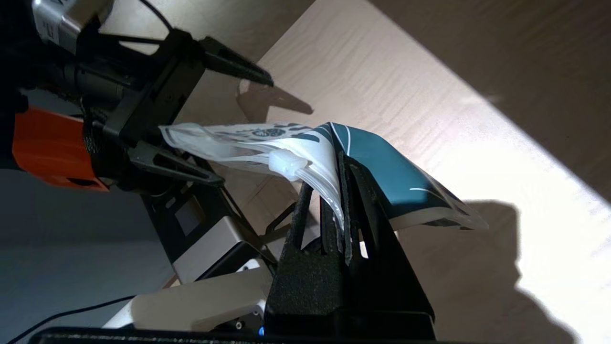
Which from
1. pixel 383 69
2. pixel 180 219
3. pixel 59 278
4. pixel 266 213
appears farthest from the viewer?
pixel 266 213

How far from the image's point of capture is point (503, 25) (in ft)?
0.917

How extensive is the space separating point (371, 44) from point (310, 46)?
0.249 feet

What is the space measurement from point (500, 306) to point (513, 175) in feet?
0.356

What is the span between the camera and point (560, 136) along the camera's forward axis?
247 millimetres

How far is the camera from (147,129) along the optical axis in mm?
249

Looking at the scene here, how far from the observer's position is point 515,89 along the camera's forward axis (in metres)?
0.267

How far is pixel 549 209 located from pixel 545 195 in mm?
12

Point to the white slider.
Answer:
(286,164)

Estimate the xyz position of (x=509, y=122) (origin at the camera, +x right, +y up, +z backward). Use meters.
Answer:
(0.178, 0.043, -0.265)

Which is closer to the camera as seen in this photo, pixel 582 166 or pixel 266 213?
pixel 582 166

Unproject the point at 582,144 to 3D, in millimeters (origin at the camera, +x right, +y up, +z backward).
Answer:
(219, 22, -240)

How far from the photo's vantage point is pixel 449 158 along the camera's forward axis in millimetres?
282

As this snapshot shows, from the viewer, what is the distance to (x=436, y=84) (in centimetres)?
29.8

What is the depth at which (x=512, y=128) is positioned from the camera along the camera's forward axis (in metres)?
0.263

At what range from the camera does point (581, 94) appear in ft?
0.806

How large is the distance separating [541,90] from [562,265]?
0.144 m

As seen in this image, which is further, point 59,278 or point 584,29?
point 59,278
